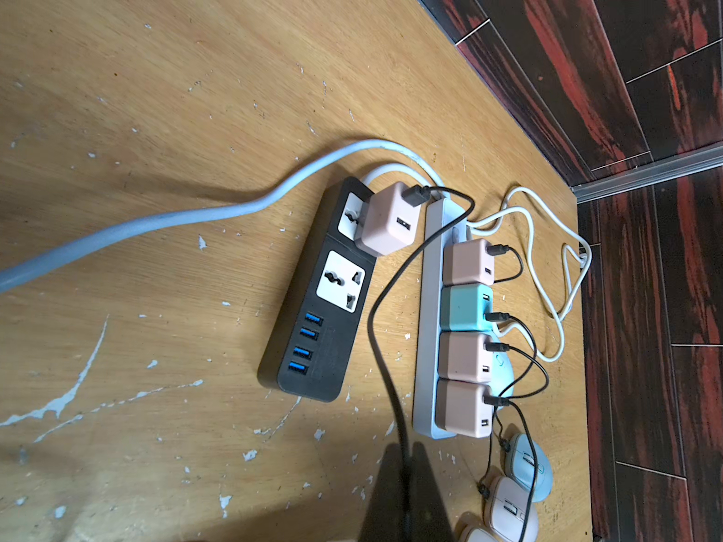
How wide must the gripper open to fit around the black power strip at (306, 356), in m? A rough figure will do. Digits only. 0.05
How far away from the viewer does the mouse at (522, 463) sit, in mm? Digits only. 402
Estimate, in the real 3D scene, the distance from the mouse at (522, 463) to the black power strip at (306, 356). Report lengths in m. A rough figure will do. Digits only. 0.34
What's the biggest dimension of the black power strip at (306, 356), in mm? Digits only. 155
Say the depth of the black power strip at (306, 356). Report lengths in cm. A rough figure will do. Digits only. 20
